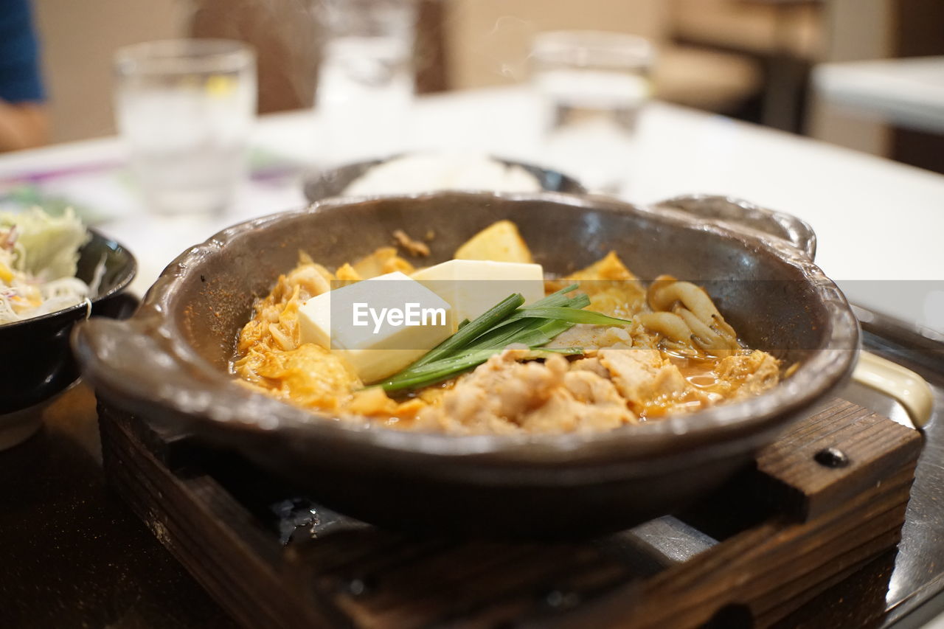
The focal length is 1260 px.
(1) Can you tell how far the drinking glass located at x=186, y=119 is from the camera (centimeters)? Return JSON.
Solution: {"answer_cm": 60.1}
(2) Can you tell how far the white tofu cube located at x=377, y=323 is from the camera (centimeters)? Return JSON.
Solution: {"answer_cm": 38.4}
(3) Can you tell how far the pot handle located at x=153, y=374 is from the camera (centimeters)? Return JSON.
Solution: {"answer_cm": 30.1}
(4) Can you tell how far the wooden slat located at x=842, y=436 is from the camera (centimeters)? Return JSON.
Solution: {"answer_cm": 36.5}
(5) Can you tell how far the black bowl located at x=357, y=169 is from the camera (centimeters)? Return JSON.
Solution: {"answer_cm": 57.8}
